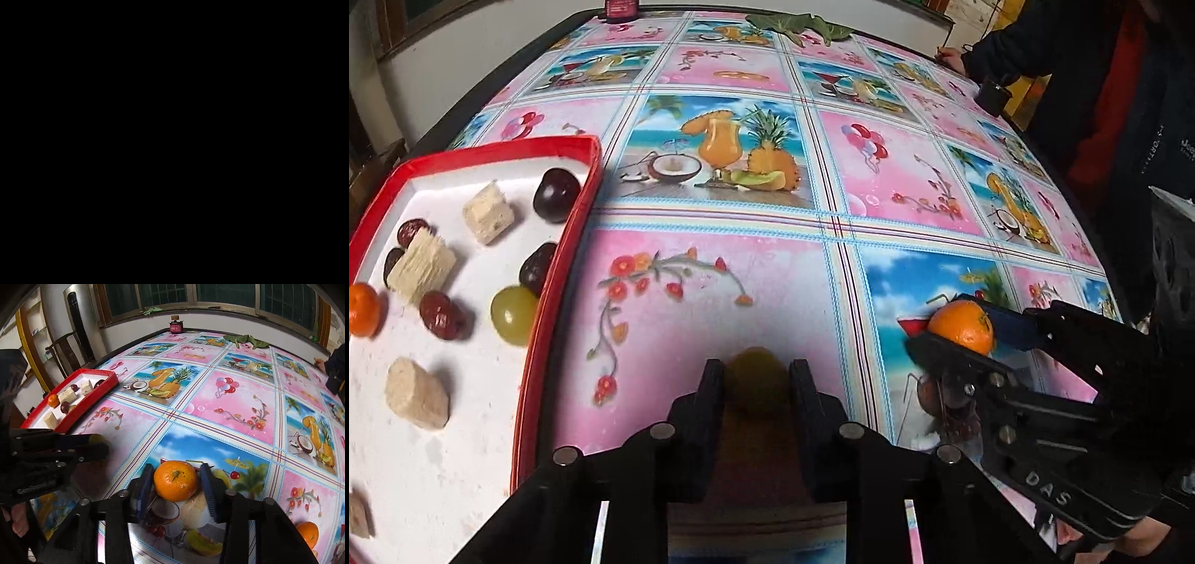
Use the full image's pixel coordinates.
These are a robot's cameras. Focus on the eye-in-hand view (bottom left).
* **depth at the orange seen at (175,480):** 94mm
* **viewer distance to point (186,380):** 229mm
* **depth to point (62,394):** 217mm
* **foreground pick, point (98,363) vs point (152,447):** point (152,447)
